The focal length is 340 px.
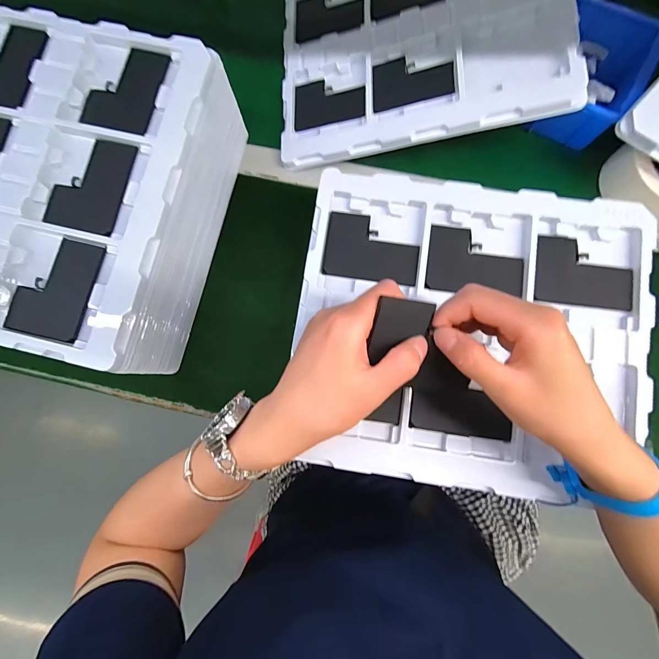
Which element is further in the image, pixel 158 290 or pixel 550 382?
pixel 158 290

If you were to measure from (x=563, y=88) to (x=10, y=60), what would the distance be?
54.2cm

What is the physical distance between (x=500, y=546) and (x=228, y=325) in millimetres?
496

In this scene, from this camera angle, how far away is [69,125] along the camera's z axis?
31.8cm

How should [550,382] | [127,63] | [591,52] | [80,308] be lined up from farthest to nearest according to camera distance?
1. [591,52]
2. [127,63]
3. [80,308]
4. [550,382]

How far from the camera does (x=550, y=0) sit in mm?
349

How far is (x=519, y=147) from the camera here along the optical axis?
1.493ft

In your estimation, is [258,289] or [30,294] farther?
[258,289]

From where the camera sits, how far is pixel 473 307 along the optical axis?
21.5cm

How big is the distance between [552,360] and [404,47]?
0.403m

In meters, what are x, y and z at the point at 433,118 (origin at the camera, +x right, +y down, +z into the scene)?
(0.111, -0.226, 0.363)

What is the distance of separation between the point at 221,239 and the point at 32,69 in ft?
0.749

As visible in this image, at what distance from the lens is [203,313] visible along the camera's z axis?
1.350 feet

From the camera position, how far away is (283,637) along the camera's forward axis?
0.705 ft

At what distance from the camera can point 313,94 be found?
426 millimetres

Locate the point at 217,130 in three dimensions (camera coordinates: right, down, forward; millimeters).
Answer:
(-120, -212, 362)

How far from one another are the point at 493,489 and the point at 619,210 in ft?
0.931

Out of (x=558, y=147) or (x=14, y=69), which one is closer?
(x=14, y=69)

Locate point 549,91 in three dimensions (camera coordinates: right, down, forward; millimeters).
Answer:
(215, -233, 331)

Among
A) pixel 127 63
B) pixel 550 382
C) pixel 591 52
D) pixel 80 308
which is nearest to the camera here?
pixel 550 382

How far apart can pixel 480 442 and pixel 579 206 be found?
0.242m

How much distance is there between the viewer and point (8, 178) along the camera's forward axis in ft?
1.021

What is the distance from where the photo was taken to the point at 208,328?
1.350 feet
